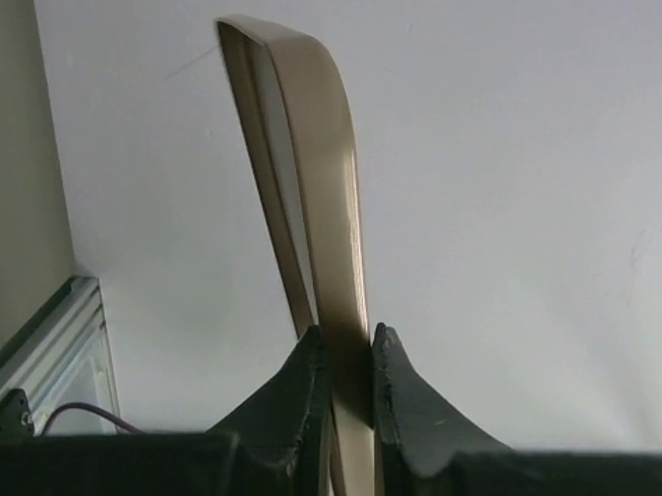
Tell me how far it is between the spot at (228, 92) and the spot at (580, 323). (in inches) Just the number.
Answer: 22
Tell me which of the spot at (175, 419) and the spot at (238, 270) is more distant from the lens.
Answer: spot at (175, 419)
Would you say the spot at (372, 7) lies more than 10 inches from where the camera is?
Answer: yes
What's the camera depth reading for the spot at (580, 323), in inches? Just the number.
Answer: 30
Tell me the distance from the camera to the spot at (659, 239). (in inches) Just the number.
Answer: 28
